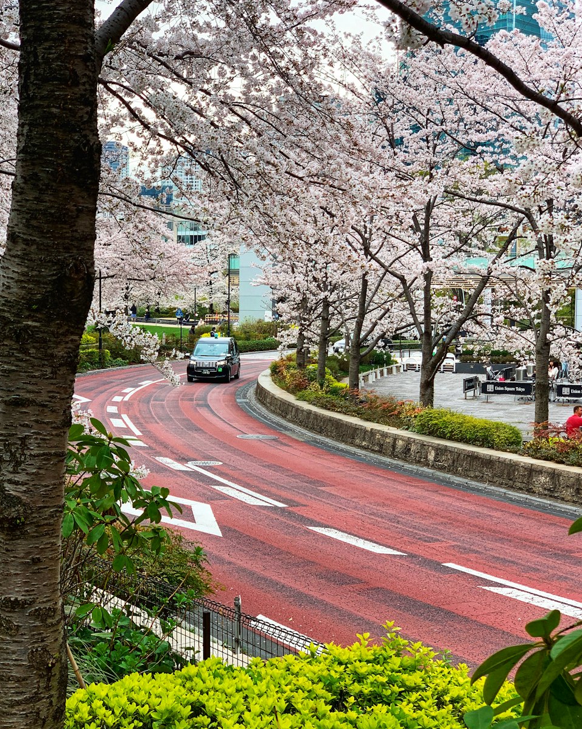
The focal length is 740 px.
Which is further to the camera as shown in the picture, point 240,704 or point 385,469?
point 385,469

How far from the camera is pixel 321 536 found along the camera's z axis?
1080cm

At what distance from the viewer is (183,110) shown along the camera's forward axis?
23.3 feet

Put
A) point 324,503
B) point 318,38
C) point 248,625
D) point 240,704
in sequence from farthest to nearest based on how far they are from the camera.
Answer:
1. point 324,503
2. point 318,38
3. point 248,625
4. point 240,704

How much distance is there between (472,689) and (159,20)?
7333 millimetres

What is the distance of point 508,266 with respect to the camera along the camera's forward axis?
18.0 m

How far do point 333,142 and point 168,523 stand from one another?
6293 mm

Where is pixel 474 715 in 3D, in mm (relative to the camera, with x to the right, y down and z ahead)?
(329, 628, 1317)

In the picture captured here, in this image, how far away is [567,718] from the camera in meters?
1.08

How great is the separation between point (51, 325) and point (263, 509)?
33.6ft

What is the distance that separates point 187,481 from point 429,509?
4774 mm

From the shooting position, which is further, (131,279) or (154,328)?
(154,328)

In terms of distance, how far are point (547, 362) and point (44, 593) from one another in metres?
13.8

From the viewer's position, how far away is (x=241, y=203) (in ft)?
25.9

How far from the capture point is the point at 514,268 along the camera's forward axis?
17.6m

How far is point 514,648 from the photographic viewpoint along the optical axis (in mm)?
1135

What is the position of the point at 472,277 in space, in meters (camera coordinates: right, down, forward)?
(6.37, -3.04, 25.87)

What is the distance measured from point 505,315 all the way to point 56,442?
18.4 m

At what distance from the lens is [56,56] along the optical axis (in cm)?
241

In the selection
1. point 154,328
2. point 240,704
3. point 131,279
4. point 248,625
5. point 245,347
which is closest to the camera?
point 240,704

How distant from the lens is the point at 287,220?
8.25 m

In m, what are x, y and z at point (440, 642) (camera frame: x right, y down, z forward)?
(1.46, 2.71, 7.18)

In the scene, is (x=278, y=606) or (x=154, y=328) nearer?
(x=278, y=606)
